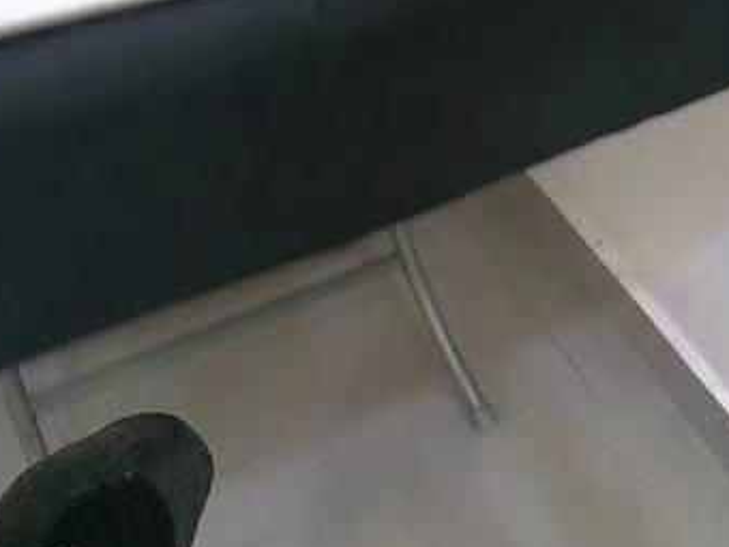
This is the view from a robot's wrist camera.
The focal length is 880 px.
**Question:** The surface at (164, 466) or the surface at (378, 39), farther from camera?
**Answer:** the surface at (378, 39)

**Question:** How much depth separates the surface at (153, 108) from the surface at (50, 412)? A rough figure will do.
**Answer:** about 63 cm

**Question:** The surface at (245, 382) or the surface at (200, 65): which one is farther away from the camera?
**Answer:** the surface at (245, 382)

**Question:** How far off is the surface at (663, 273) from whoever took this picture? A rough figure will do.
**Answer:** about 88 cm

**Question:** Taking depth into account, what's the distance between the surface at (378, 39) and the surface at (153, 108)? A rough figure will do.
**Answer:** about 7 cm

